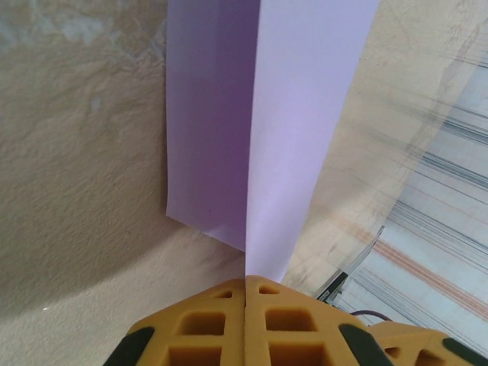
Query: Need to align with the purple paper at (260, 72): what's my horizontal and vertical correction in centimetres? Use signs: + is right and down.
Result: (0.3, -6.5)
